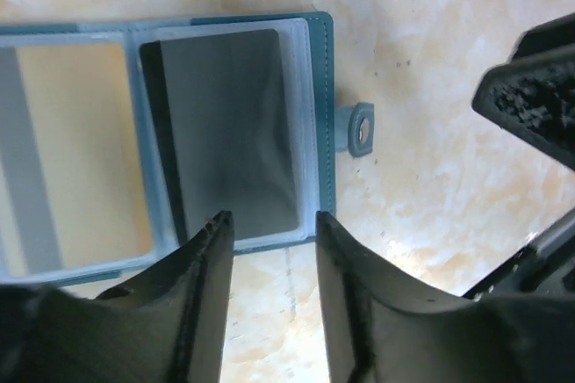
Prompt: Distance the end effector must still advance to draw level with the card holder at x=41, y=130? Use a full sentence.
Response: The remaining forward travel before the fingers are even with the card holder at x=41, y=130 is 1.1 in.

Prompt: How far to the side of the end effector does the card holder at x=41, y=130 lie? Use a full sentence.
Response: Relative to the jaws, the side-to-side position of the card holder at x=41, y=130 is 3.6 in to the left.

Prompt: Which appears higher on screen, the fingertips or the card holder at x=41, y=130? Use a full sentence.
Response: The card holder at x=41, y=130 is higher in the picture.

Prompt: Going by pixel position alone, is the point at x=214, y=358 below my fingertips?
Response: Yes.

